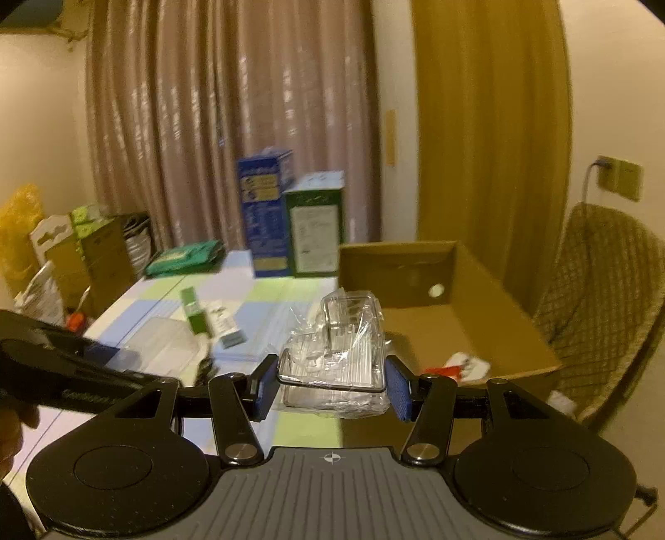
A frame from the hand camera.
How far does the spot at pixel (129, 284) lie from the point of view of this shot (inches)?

55.5 inches.

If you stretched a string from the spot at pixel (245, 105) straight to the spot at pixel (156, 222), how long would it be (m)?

0.848 metres.

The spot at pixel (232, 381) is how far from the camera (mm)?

93 millimetres.

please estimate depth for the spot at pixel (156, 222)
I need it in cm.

162.3 centimetres.

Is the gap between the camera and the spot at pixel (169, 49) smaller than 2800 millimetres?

Yes.

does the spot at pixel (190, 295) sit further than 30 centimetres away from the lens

Yes.

